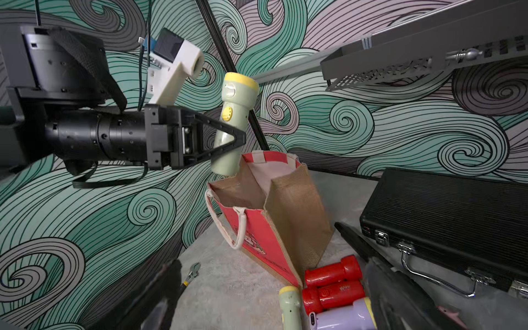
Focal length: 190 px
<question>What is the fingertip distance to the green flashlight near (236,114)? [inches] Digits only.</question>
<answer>7.4</answer>
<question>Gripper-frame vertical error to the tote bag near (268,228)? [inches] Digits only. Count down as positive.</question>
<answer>6.7</answer>
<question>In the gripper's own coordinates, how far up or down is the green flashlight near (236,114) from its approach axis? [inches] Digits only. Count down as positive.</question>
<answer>-1.3</answer>
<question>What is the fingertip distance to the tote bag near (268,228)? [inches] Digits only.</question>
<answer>10.3</answer>
